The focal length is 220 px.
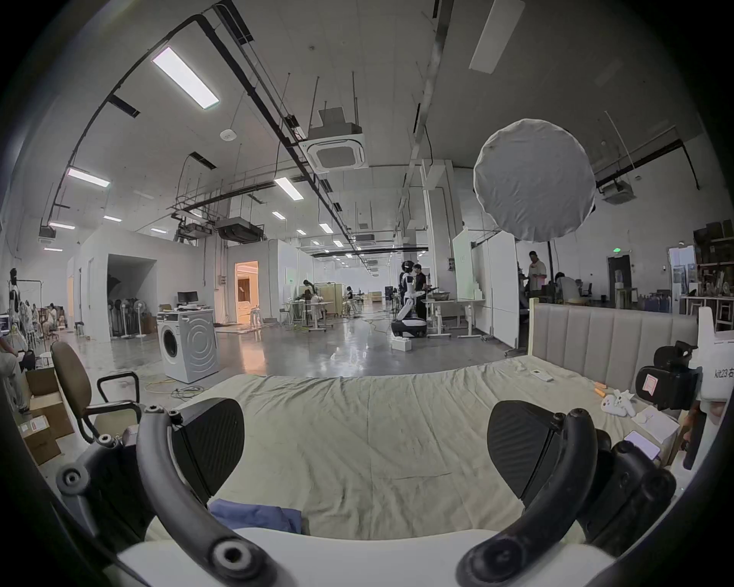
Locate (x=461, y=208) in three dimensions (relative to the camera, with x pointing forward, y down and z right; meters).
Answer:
(6.410, -2.844, 3.128)

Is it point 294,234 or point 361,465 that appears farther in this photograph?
point 294,234

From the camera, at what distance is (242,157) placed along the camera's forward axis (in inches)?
190.46

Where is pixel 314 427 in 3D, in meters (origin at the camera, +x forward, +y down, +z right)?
(0.684, 0.484, -0.191)

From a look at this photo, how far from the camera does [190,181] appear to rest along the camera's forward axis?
5187 millimetres

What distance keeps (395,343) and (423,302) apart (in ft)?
4.21

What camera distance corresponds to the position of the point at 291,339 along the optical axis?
4.67 metres

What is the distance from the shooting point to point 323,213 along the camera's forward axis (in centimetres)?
762.4

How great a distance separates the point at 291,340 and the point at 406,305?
8.563 ft

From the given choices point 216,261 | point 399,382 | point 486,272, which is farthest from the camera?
point 216,261

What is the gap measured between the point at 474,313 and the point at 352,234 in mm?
5598

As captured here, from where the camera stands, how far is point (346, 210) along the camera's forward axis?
845.8cm

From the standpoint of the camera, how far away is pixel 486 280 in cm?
360.0

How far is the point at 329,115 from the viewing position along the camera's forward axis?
155.45 inches

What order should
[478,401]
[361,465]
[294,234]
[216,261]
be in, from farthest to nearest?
[294,234] → [216,261] → [478,401] → [361,465]

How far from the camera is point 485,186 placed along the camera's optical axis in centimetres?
116.5

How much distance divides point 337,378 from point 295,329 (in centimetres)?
497.1

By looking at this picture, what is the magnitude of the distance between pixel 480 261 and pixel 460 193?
151.29 inches

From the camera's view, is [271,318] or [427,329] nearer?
[427,329]

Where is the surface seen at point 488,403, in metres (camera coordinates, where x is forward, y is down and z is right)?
(0.734, 0.450, 0.498)

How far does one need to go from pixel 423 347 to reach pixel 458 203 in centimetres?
482.2

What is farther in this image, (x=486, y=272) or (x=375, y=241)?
(x=375, y=241)

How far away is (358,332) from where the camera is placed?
205.65 inches
